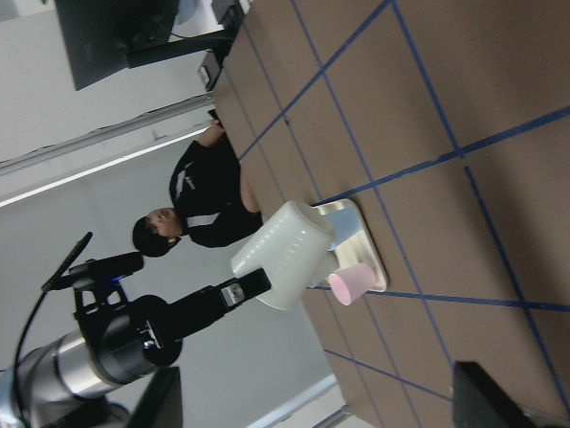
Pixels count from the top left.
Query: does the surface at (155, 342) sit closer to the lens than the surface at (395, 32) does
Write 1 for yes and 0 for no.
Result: 1
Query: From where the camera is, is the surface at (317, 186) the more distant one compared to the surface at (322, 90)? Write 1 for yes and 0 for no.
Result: 1
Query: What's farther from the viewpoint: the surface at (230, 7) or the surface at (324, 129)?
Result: The surface at (230, 7).
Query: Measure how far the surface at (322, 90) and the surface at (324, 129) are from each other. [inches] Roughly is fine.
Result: About 3 inches.
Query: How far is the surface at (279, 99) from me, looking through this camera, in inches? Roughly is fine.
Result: About 42 inches.
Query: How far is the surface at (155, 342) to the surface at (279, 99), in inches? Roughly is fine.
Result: About 31 inches.
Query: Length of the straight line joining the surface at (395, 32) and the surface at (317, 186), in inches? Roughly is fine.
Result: About 19 inches.
